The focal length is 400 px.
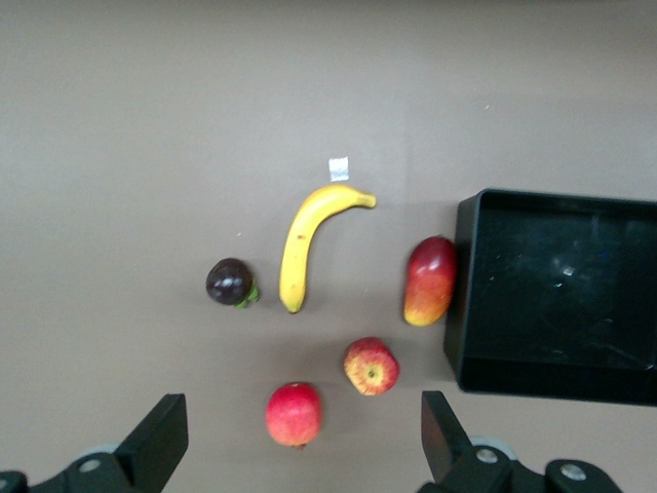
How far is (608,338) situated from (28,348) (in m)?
0.830

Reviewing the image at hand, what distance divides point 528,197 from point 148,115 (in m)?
0.498

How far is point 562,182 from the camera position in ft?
1.766

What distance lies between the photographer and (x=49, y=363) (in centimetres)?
57.1

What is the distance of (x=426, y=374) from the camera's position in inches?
22.32

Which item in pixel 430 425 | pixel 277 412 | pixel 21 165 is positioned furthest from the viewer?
pixel 21 165

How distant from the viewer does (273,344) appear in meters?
0.564

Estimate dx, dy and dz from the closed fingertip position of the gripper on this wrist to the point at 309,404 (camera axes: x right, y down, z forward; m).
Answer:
(-0.019, 0.138, 0.354)

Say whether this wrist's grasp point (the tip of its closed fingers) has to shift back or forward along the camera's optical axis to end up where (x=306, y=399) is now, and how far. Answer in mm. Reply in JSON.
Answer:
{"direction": "forward", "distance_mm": 356}

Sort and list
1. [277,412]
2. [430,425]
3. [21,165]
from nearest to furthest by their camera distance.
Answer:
[430,425], [277,412], [21,165]

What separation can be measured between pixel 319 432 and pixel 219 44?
557mm

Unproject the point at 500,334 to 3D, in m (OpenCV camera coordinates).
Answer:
(0.238, 0.118, 0.559)

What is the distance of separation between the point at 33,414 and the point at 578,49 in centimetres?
91.8

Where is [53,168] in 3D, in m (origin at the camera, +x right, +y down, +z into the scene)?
(-0.382, -0.113, 0.543)

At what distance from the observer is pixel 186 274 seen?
556 millimetres

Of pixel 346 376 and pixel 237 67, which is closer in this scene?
pixel 237 67

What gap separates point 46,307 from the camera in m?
0.563

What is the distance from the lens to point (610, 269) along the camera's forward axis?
0.549 meters

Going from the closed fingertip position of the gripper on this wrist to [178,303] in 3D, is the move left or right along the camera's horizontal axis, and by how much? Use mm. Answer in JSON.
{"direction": "left", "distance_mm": 207}

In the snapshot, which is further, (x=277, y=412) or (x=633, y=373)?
(x=633, y=373)

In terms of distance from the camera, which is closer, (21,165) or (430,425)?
(430,425)

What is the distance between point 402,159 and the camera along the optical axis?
0.537m

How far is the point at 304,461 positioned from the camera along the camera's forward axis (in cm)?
58.2

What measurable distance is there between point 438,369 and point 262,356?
0.252 m

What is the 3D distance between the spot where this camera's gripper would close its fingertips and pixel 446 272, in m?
0.365

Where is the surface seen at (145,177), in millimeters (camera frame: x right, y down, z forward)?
(-256, -101, 543)

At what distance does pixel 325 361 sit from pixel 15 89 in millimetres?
561
